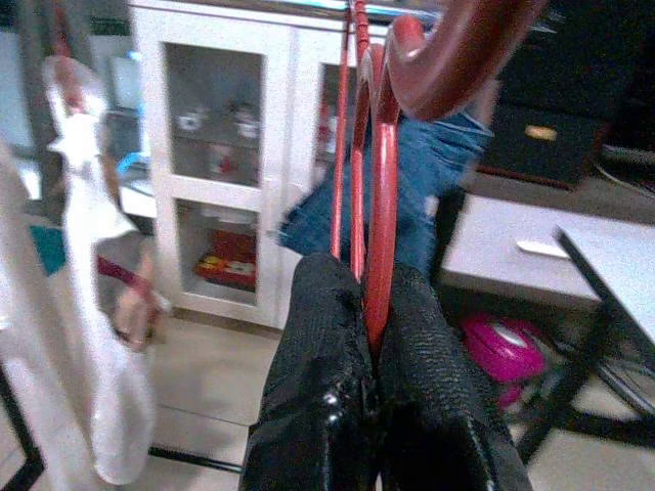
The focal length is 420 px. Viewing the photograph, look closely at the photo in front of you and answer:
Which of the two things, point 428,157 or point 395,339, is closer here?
point 395,339

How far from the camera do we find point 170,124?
99.2 centimetres

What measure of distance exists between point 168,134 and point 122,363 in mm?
599

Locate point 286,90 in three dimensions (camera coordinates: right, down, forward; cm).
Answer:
(-8.3, -33.1, 89.9)

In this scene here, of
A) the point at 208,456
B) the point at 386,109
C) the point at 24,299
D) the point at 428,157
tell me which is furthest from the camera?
the point at 208,456

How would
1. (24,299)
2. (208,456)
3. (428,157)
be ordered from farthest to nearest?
(208,456)
(24,299)
(428,157)

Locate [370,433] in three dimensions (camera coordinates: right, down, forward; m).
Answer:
(0.006, 0.026, 0.058)

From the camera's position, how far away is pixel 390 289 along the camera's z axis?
0.073 metres

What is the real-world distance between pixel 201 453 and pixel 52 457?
0.328m

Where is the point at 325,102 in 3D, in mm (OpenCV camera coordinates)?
(3, -305, 901)

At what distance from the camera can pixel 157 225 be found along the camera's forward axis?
43.93 inches

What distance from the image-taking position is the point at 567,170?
36.01 inches

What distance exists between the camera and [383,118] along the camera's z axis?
0.066 m

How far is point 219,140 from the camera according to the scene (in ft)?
3.378

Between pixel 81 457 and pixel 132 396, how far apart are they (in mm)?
159

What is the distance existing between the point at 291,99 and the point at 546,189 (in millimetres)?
601

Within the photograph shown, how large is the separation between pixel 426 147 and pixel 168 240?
941 mm

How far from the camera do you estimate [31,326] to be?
57.7 centimetres

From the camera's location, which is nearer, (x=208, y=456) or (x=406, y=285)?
(x=406, y=285)

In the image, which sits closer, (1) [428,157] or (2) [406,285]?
(2) [406,285]

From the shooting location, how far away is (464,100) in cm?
5.2

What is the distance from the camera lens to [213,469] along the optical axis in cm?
88.5

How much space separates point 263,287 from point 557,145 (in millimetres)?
791
